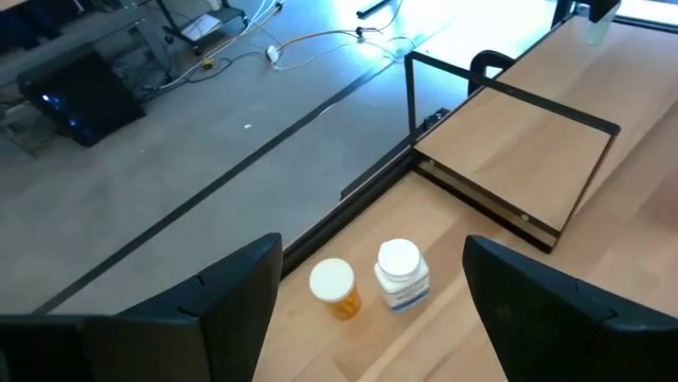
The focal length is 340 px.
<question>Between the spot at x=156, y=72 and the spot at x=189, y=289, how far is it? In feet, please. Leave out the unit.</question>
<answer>9.9</answer>
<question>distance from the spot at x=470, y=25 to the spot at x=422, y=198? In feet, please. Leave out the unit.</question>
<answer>7.5</answer>
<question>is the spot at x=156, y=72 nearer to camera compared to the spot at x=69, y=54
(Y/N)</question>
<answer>N</answer>
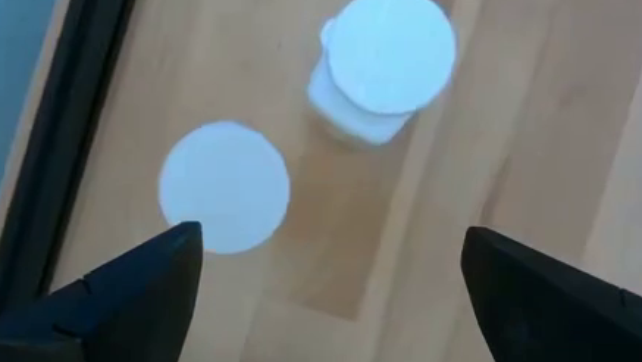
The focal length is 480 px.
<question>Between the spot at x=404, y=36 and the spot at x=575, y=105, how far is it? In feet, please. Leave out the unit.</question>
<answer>0.4</answer>
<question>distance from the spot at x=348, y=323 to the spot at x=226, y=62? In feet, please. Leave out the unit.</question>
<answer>0.4</answer>
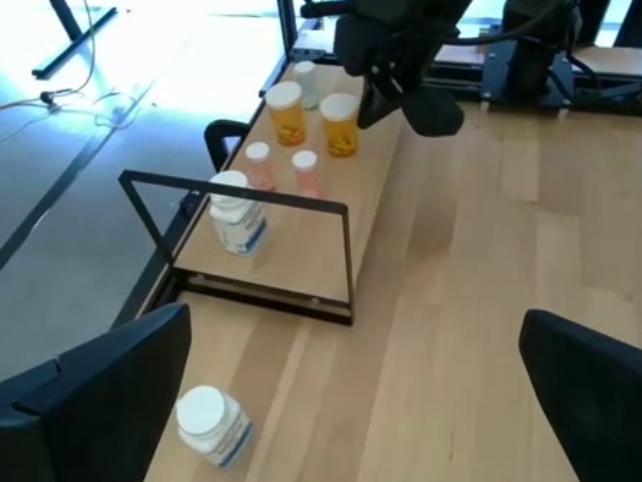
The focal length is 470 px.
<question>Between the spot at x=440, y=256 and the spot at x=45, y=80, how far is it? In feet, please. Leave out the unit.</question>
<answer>8.6</answer>
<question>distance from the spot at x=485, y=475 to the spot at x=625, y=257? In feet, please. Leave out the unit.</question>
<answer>1.0</answer>
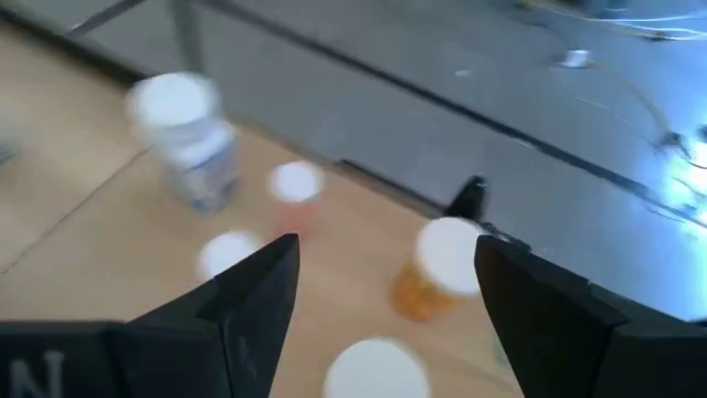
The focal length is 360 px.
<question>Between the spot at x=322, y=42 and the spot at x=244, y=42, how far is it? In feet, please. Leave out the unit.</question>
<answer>1.0</answer>
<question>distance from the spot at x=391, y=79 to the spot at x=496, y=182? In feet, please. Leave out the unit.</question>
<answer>1.9</answer>
